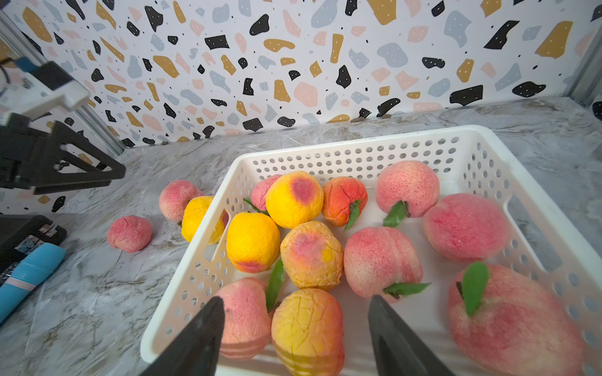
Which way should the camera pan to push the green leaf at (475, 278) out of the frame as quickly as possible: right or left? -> Left
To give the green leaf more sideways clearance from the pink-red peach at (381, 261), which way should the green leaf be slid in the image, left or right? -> Right
